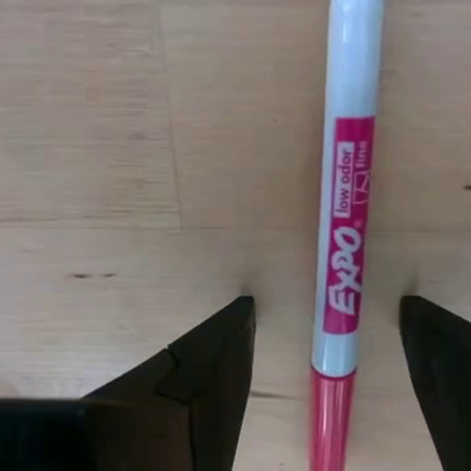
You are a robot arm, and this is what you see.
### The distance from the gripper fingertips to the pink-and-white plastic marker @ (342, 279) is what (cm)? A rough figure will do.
approximately 2 centimeters

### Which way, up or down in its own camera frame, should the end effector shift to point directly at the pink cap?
down

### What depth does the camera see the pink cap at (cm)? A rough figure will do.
approximately 10 centimeters

